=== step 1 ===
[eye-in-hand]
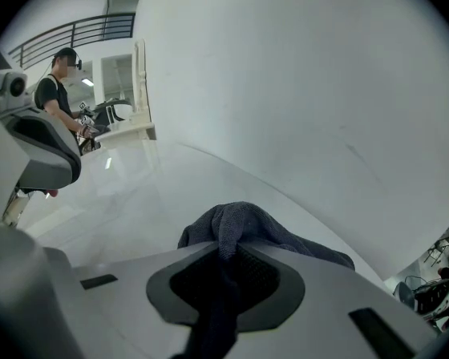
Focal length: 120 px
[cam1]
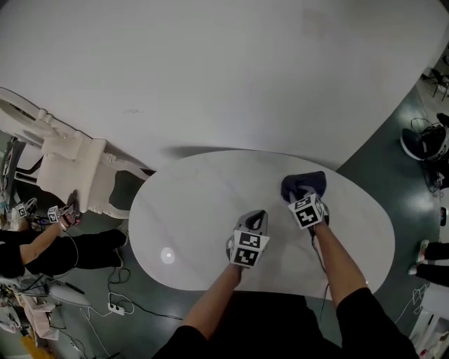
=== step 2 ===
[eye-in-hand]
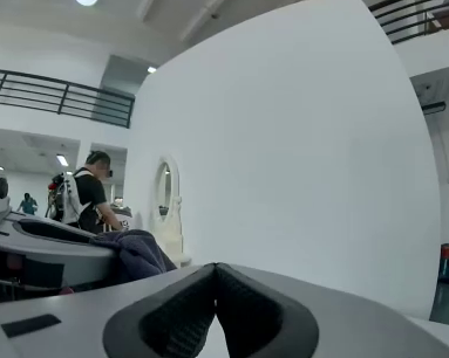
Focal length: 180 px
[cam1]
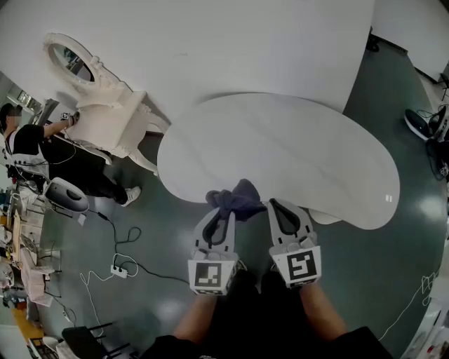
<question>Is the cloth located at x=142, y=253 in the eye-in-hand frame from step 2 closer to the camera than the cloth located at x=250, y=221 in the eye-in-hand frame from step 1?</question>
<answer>No.</answer>
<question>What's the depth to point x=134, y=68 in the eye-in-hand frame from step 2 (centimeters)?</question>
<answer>418.8 centimetres.</answer>
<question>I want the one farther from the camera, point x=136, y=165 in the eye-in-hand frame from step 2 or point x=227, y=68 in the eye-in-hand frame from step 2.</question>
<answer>Point x=136, y=165 in the eye-in-hand frame from step 2.</answer>
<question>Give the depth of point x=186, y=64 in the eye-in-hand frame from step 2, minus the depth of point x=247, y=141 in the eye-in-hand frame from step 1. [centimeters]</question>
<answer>146.0 centimetres.</answer>
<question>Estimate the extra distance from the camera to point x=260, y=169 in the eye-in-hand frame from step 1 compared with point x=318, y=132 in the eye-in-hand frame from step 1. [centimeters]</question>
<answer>9.8 centimetres.</answer>
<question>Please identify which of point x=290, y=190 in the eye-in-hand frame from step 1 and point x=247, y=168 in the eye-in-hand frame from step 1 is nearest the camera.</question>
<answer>Point x=290, y=190 in the eye-in-hand frame from step 1.</answer>
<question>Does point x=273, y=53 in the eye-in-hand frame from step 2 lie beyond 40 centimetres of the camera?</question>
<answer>Yes.</answer>
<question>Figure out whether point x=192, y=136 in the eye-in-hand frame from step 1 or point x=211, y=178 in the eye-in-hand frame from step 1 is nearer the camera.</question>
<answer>Point x=211, y=178 in the eye-in-hand frame from step 1.</answer>
